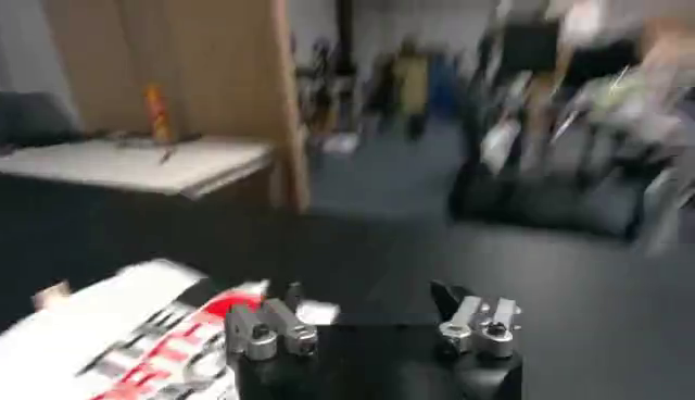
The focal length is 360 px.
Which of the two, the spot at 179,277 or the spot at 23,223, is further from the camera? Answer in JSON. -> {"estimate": "spot at 23,223"}
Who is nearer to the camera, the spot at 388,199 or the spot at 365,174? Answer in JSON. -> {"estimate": "spot at 388,199"}
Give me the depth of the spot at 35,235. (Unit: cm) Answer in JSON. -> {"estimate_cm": 59.5}
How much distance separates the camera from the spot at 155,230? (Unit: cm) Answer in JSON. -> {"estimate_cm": 55.2}
